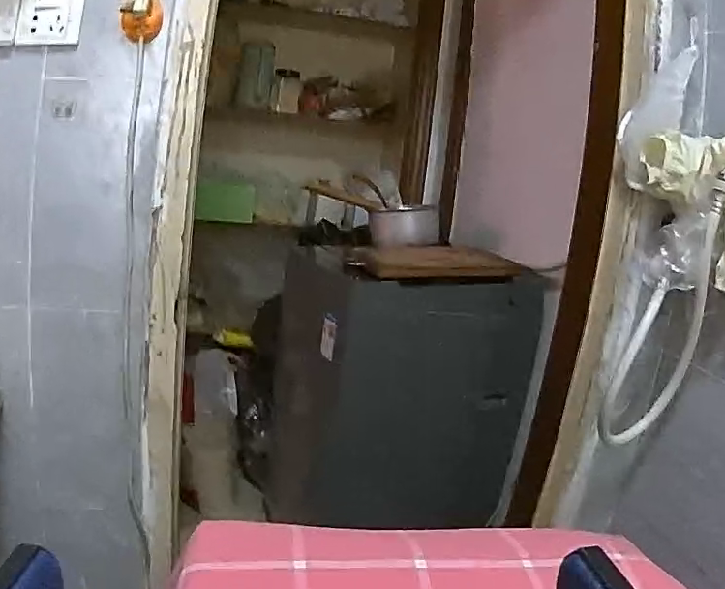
Operator: What's the distance from my viewpoint to the surface at (693, 517), in feet?
Robot: 3
Operator: What's the distance from my viewpoint to the hose seen at (702, 291), in feet?
Robot: 3
Operator: What's the distance from my viewpoint to the grey cabinet seen at (406, 395), in feet?
Robot: 4
Operator: What's the distance from my viewpoint to the surface at (413, 428), in feet?
Robot: 4
Operator: What's the distance from my viewpoint to the surface at (540, 304), in feet?
Robot: 4
Operator: What's the distance from my viewpoint to the surface at (517, 275), in feet?
Robot: 4
Operator: Say which is more distant from the camera: the pink checked table seen at (415, 577) or the surface at (118, 294).
Robot: surface at (118, 294)
Operator: how far away is the surface at (257, 99) from the camera in this shot
Answer in feet.
Robot: 6
